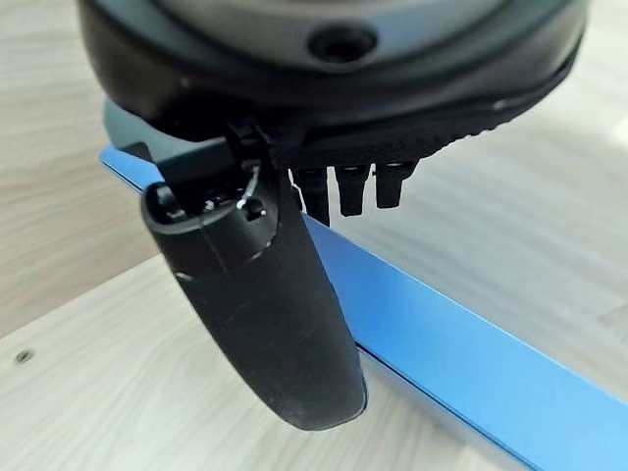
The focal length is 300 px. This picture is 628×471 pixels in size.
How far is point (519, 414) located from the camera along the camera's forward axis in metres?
0.086

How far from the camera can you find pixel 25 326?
0.241 metres

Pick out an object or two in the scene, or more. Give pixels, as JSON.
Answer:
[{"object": "folder", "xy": [461, 354]}]

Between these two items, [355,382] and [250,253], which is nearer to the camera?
[250,253]

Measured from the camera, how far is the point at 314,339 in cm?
7.3

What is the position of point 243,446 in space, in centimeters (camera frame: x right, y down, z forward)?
(-4.5, 13.3, 19.6)

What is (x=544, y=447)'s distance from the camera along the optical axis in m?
0.081

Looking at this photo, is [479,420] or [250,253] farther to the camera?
[479,420]

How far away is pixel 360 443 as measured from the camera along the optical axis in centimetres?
20.3

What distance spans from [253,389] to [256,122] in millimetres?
67

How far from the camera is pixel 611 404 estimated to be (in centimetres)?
8.5

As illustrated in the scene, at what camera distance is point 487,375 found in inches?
3.63

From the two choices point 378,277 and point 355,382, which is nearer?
point 355,382

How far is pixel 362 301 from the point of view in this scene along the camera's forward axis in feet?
0.346

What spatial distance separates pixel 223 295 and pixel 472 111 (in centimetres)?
5.8

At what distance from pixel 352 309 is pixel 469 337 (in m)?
0.039

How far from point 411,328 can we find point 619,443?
6.3 centimetres

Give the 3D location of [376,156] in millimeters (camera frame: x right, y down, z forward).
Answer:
(15, -21, 69)
